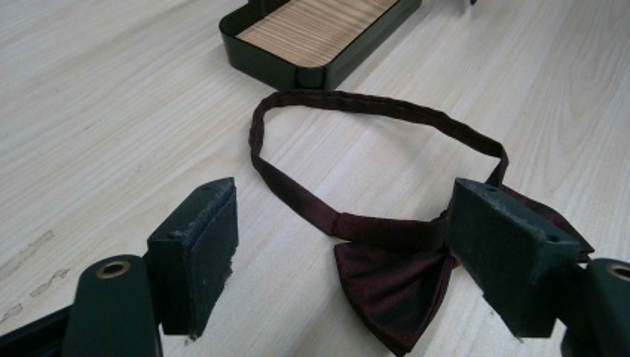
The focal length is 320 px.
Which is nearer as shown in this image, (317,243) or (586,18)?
(317,243)

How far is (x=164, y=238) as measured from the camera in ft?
0.219

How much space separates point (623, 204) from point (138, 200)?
11.44 inches

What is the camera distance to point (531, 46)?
286 mm

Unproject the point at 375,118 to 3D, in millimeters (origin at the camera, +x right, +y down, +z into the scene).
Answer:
(44, -43, 231)

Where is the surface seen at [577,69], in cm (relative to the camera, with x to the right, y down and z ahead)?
(22.2, -9.2, 26.9)

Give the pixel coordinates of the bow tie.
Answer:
[391, 286]

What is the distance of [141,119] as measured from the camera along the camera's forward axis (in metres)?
0.225

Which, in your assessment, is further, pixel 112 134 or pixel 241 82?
pixel 241 82

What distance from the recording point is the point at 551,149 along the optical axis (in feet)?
0.714

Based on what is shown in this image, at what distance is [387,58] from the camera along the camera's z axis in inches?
10.68

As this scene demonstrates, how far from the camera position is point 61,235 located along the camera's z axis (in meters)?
0.175

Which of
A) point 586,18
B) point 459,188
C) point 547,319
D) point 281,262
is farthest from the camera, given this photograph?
point 586,18

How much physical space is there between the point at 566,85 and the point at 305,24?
0.723ft

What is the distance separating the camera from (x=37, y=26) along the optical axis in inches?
11.28

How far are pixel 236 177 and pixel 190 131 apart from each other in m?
0.052

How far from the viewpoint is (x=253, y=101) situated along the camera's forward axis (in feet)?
0.777

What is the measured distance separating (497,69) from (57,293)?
1.099 feet
